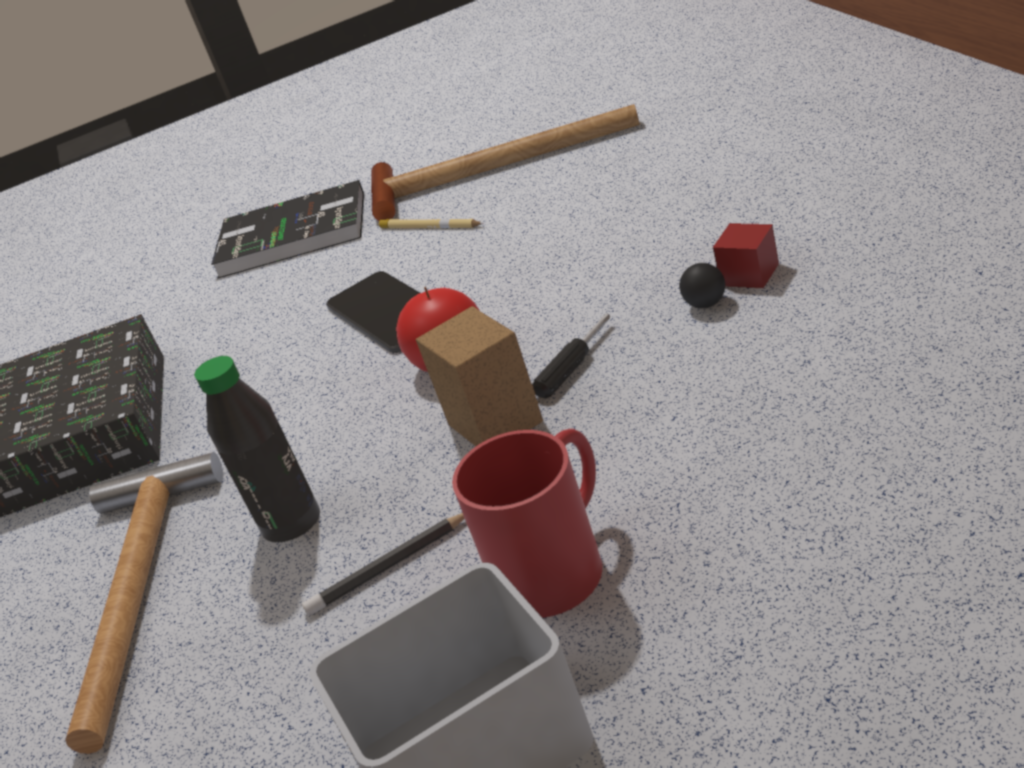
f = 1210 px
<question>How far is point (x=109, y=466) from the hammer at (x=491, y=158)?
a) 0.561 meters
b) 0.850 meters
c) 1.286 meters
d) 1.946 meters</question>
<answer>a) 0.561 meters</answer>
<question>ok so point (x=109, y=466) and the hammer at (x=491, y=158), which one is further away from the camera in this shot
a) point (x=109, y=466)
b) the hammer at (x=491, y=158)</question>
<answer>b) the hammer at (x=491, y=158)</answer>
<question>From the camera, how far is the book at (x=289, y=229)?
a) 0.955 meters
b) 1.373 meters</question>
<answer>b) 1.373 meters</answer>
